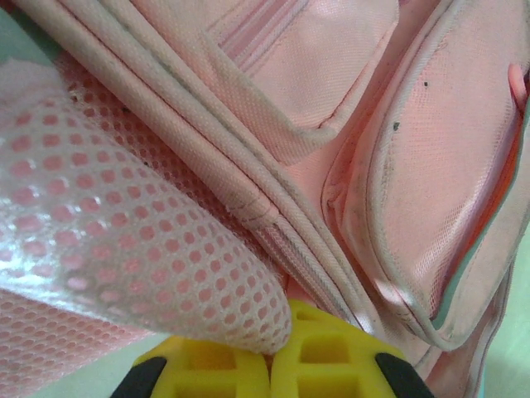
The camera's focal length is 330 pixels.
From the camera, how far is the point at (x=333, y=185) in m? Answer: approx. 0.120 m
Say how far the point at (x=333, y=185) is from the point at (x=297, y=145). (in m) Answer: approx. 0.033 m
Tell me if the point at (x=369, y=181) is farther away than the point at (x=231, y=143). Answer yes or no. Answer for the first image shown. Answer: yes
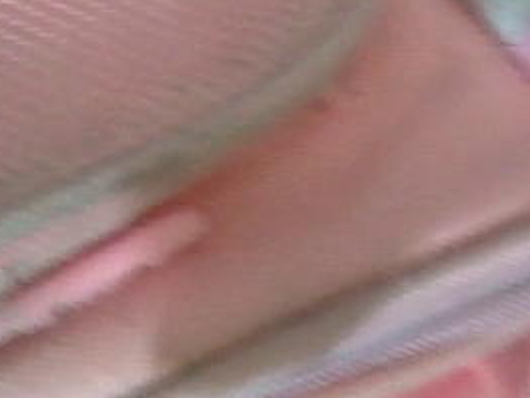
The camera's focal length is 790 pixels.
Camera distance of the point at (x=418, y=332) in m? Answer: approx. 0.112 m
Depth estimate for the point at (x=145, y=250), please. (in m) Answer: approx. 0.113 m
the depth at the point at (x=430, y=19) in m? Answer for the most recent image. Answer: approx. 0.127 m
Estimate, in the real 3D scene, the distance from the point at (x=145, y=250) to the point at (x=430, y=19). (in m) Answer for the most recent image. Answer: approx. 0.058 m
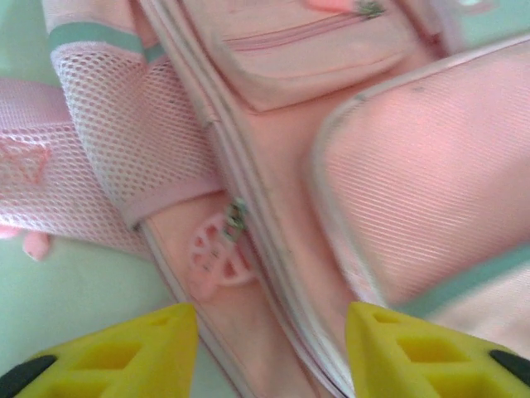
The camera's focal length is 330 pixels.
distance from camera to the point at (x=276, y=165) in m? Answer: approx. 0.145 m
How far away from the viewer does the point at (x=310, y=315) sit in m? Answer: approx. 0.121 m
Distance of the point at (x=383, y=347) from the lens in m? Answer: approx. 0.066 m
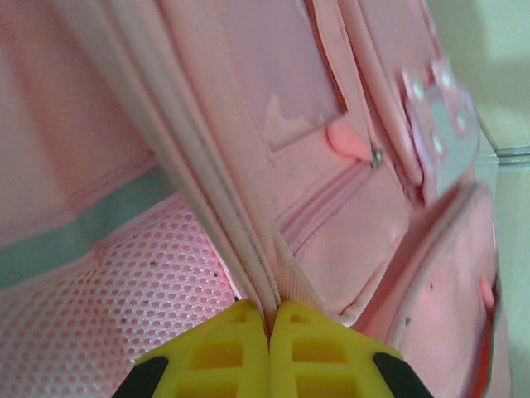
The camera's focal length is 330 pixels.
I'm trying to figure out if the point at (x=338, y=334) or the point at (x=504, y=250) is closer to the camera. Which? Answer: the point at (x=338, y=334)
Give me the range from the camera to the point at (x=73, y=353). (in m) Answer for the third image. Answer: approx. 0.065 m
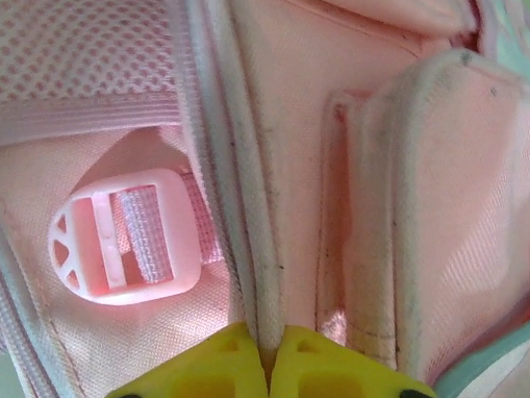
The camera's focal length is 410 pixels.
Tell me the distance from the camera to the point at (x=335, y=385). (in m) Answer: approx. 0.072 m
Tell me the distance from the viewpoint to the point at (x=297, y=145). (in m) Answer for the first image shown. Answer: approx. 0.092 m
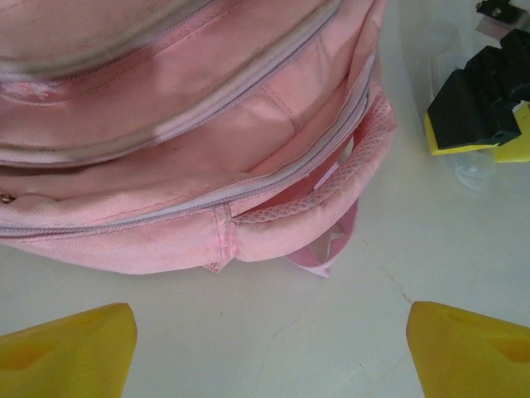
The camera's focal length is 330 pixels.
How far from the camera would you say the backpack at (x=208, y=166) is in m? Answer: approx. 0.144 m
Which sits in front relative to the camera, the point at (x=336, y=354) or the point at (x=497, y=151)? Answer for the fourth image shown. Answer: the point at (x=336, y=354)
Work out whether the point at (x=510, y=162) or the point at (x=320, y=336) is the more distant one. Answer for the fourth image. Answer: the point at (x=510, y=162)
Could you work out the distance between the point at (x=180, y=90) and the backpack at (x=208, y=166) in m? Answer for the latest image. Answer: approx. 0.034 m
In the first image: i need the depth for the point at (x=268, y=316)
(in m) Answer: approx. 0.065 m
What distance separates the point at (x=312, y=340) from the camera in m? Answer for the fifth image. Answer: approx. 0.082 m
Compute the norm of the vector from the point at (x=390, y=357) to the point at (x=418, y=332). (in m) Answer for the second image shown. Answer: approx. 0.006 m
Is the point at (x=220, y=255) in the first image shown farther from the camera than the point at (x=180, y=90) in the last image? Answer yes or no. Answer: no
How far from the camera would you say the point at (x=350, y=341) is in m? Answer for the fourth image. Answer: approx. 0.069 m
